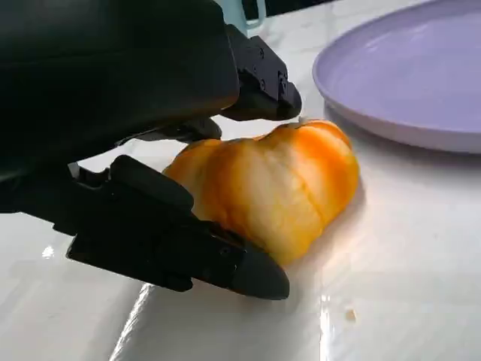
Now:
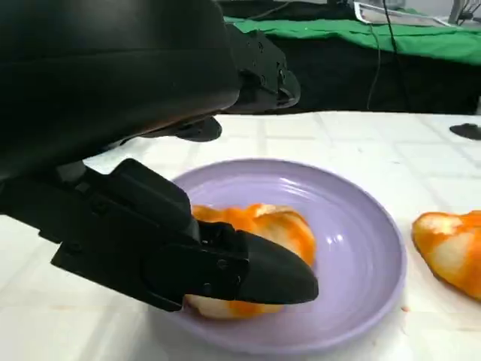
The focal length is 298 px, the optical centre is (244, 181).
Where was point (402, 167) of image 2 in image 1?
out of view
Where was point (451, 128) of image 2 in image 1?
out of view
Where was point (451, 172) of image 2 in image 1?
out of view
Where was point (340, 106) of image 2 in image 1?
out of view
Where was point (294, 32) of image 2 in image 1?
out of view
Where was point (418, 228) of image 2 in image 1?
out of view
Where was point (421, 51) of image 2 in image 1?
out of view
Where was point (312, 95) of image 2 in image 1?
out of view
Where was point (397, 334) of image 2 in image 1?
out of view
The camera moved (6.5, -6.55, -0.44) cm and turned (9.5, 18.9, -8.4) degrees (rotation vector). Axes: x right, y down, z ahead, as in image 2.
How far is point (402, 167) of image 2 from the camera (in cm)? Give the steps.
Match in image 1: out of view, so can't triangulate
Depth: about 34.8 cm
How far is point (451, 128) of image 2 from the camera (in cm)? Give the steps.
Match in image 1: out of view, so can't triangulate
Depth: about 44.5 cm
